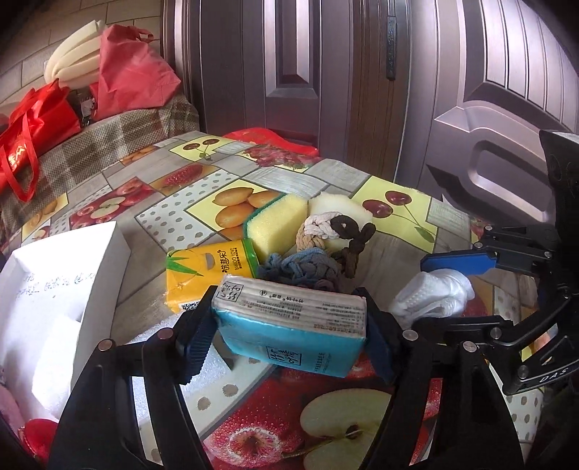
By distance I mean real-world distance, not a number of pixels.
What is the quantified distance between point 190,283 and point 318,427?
0.127m

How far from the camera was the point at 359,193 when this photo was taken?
0.937ft

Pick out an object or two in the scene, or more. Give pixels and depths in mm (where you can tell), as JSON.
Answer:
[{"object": "blue tissue pack", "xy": [293, 325], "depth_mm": 89}, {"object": "knotted rope toy", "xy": [322, 255]}, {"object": "yellow sponge", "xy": [279, 221], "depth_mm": 184}, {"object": "yellow tissue pack", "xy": [214, 268], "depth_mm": 156}]

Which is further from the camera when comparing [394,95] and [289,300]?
[394,95]

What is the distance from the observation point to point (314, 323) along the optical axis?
0.089 m

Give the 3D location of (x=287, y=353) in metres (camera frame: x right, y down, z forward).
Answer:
(0.000, 0.057, 0.099)

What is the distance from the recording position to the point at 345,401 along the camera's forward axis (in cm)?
10.5

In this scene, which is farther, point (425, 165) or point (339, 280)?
point (425, 165)

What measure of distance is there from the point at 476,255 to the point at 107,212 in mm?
437

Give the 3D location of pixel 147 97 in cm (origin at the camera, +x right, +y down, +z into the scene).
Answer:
(-38.8, -39.1, 44.3)

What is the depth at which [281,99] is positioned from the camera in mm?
636

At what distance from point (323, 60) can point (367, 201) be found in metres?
0.481

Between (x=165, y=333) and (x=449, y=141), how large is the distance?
59.7 centimetres

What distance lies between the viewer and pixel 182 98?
536 mm

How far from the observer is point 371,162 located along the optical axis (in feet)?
1.424

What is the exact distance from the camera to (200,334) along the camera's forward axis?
0.080 meters

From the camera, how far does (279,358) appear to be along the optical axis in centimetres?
10.4

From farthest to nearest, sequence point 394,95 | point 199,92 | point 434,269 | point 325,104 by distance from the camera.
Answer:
point 199,92, point 325,104, point 394,95, point 434,269
